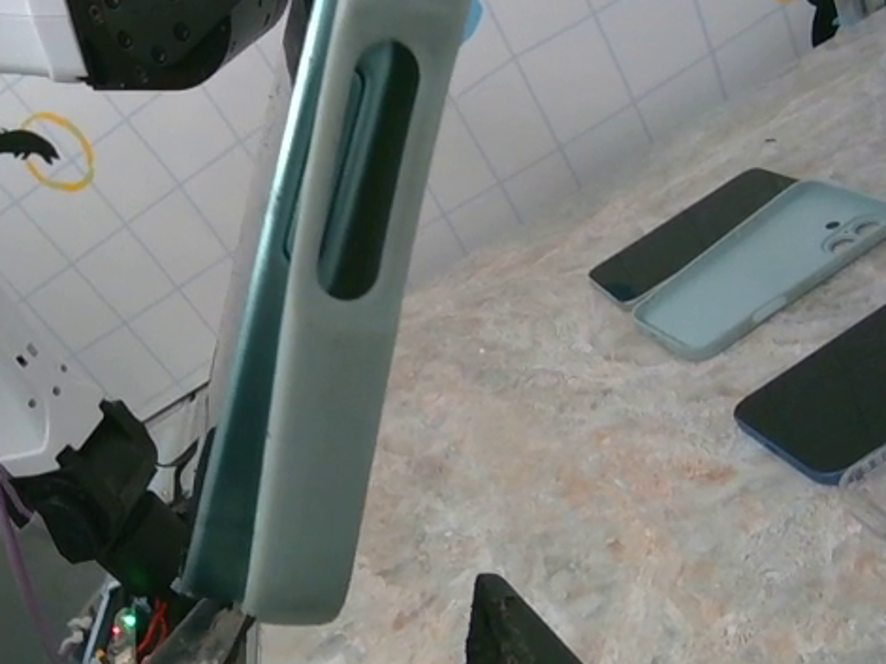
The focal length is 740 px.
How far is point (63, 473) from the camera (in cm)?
46.7
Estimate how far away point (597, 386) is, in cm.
46.7
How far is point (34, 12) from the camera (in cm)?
27.1
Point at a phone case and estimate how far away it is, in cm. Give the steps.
Position in the image: (819, 226)
Endpoints: (655, 337), (865, 194)
Size in pixels = √((865 - 655)² + (337 - 194)²) = 254 px
Physical size ≈ 15.6 cm
Distance from the camera = focal length · physical size / size in pixels = 740 · 15.6 / 254 = 45.4 cm
